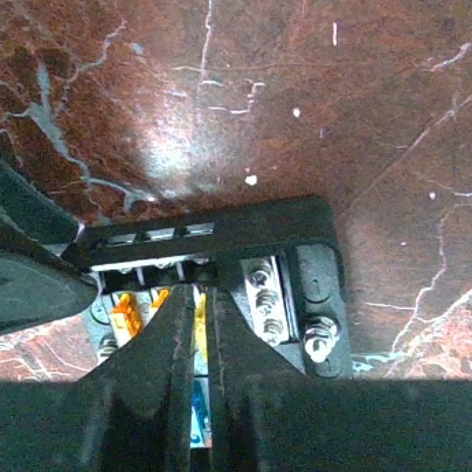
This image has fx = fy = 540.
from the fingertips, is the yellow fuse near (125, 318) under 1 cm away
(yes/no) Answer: No
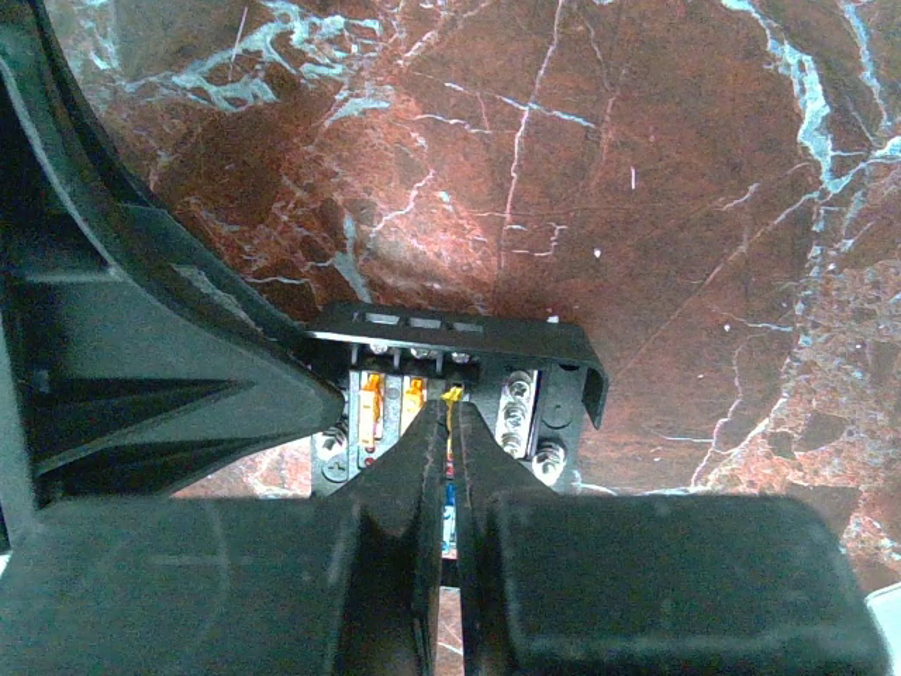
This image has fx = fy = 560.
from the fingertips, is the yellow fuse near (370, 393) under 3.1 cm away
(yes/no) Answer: Yes
